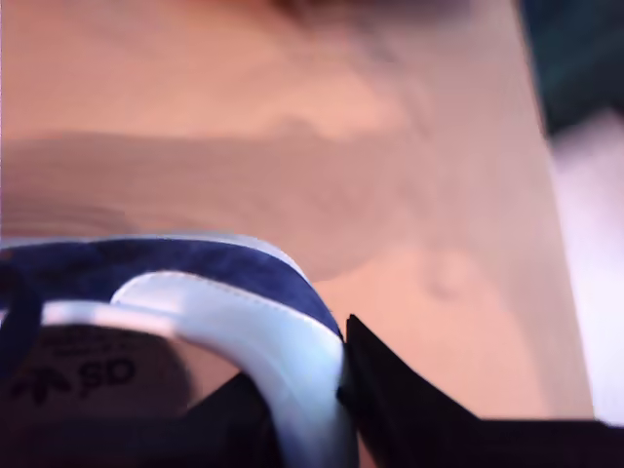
The nearer to the camera, of pixel 401,446 and pixel 344,152, is pixel 401,446.
Measured in 3D, the distance from pixel 212,122 to pixel 121,35 is seven centimetres.
The camera sees pixel 212,122 at a depth of twenty-seven centimetres.
In this image, the depth of pixel 121,35 is roughly twenty-six centimetres.
A straight line from pixel 200,99 to pixel 401,446 would be twenty-four centimetres long.
The distance between the camera and pixel 155,232 comes out to twenty-six centimetres.
The z-distance from the camera to pixel 175,97 is twenty-six centimetres.
Seen from the camera, pixel 200,99 lies at a depth of twenty-six centimetres.
